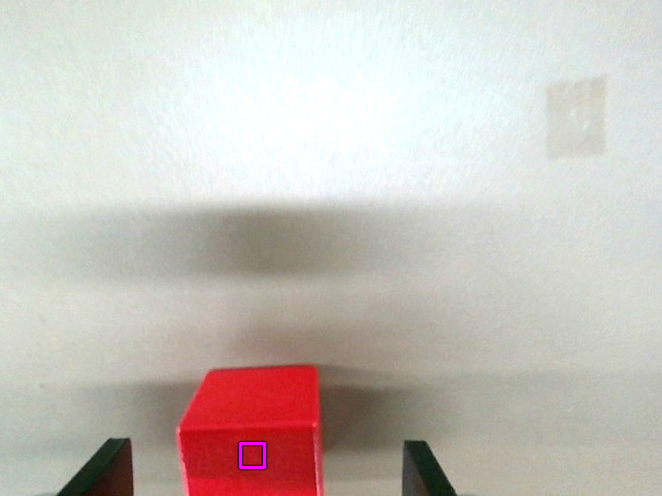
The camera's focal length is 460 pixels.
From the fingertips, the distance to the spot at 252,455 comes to 6 mm.
